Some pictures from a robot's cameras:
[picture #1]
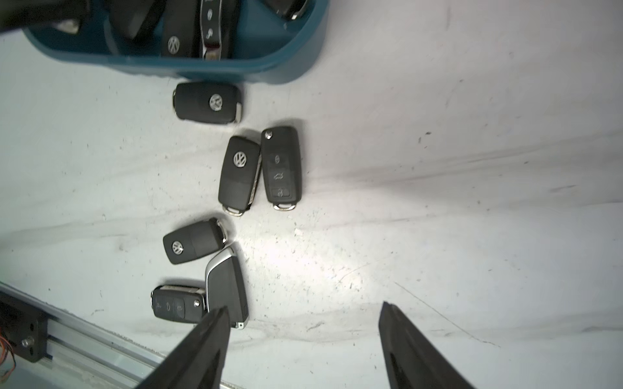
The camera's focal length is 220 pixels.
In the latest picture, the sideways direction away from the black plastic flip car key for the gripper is right.
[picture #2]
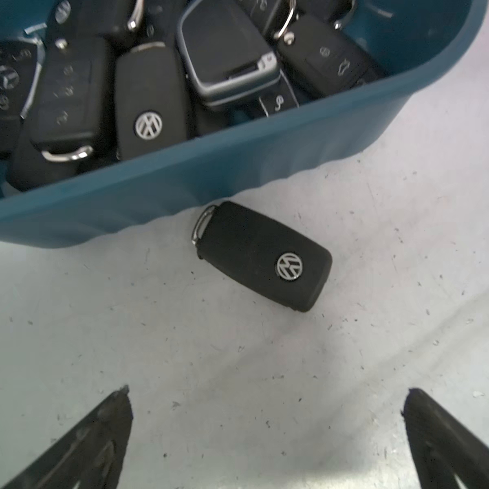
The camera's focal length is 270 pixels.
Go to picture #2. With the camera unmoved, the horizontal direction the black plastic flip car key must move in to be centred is left.
